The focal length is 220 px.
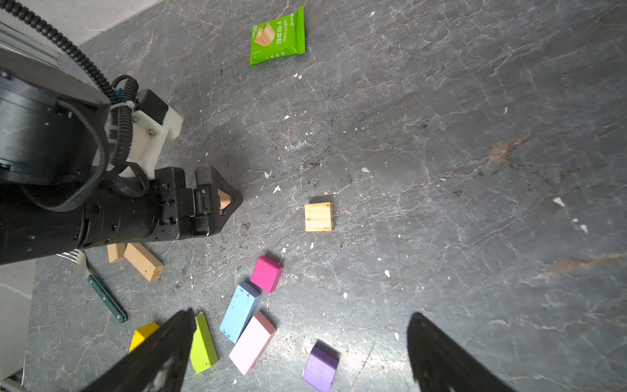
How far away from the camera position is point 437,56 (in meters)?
0.230

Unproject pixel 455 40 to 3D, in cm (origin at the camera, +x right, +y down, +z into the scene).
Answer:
(16.1, -15.0, 22.5)

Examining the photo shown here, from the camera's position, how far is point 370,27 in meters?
0.259

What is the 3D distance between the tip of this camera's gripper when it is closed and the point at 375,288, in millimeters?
161

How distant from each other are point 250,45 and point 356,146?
22.0 cm

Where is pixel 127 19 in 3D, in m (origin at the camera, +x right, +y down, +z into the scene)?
(-0.359, -0.346, 0.454)

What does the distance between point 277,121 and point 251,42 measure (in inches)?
4.50

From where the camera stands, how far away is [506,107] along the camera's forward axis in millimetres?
204

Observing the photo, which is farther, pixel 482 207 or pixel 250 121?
pixel 250 121

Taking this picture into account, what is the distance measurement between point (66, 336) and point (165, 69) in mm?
509

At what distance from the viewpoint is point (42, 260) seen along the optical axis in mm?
479

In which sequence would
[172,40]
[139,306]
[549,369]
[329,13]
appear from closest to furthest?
[549,369]
[329,13]
[139,306]
[172,40]

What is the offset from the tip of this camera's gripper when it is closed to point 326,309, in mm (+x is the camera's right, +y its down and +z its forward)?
(30, 69, 150)

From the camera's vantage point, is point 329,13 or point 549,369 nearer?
point 549,369

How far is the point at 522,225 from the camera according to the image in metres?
0.191

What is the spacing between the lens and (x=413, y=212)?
223 millimetres

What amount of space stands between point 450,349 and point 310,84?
11.04 inches

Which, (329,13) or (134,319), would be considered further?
(134,319)

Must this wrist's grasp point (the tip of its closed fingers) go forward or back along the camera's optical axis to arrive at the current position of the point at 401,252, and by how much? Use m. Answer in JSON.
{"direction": "forward", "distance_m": 0.129}

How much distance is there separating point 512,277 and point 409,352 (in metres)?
0.169

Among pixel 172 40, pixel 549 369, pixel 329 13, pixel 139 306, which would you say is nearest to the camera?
pixel 549 369

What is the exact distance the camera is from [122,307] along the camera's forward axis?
36.7 centimetres

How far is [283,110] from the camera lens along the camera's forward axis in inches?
11.47

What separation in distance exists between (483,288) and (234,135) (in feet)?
1.080

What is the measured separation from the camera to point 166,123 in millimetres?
239

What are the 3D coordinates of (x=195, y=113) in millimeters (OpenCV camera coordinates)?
(-169, -124, 351)

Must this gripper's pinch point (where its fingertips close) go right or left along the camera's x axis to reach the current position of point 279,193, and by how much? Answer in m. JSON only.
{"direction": "left", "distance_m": 0.027}
